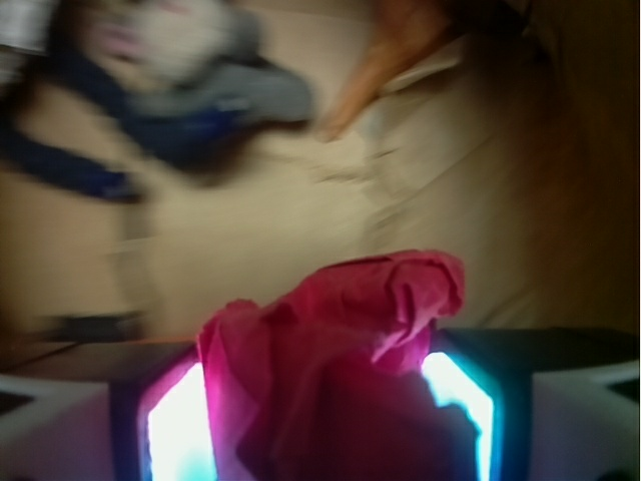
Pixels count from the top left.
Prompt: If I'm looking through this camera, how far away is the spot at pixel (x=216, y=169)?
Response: ~5.4 in

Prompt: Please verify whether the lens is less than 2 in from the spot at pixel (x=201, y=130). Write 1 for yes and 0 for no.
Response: 0

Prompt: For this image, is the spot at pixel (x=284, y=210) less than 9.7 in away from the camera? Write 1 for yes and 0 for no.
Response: 1

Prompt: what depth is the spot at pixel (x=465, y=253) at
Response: ~5.8 in

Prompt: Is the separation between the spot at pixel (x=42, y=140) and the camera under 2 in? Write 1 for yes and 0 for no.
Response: 0

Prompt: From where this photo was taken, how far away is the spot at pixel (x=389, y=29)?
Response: ~4.8 in

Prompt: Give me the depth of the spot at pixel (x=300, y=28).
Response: ~5.2 in

